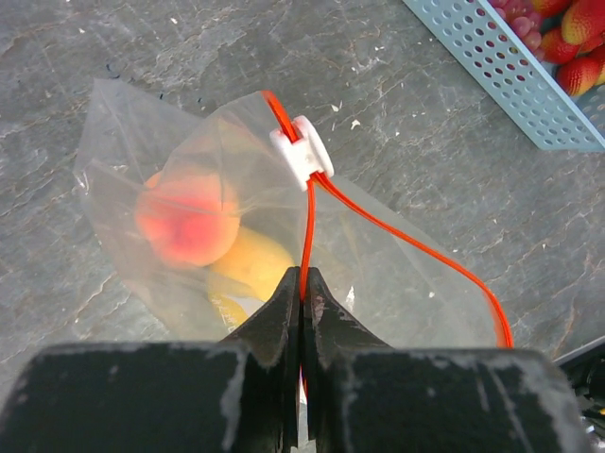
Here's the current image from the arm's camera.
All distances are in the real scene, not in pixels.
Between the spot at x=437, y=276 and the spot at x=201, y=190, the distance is 26.3 centimetres.
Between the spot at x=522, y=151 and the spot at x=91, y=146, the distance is 43.6 centimetres.
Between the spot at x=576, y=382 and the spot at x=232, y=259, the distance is 46.1 centimetres.
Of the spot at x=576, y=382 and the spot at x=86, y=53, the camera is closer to the spot at x=86, y=53.
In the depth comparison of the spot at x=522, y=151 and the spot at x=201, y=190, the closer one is the spot at x=201, y=190.
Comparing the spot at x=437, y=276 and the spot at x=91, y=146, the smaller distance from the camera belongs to the spot at x=91, y=146.
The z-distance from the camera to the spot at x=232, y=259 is 35.1 centimetres.
